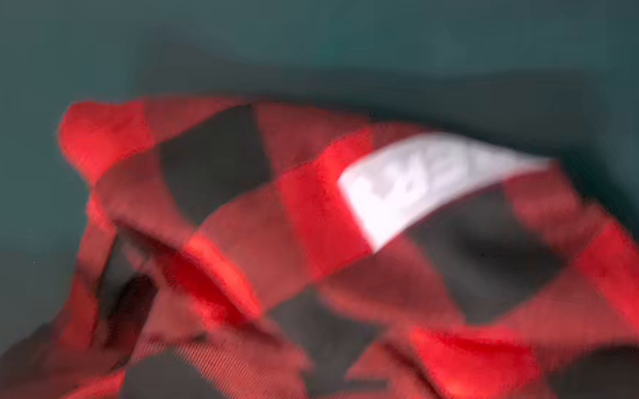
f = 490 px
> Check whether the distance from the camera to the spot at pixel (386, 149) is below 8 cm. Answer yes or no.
no
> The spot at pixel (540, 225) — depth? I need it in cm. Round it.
around 14 cm
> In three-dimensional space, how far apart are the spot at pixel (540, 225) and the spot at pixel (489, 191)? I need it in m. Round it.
around 0.02 m
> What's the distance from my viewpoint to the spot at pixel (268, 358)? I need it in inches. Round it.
around 9 in
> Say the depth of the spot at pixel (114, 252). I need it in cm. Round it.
around 28 cm
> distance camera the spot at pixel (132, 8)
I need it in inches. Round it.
around 10 in
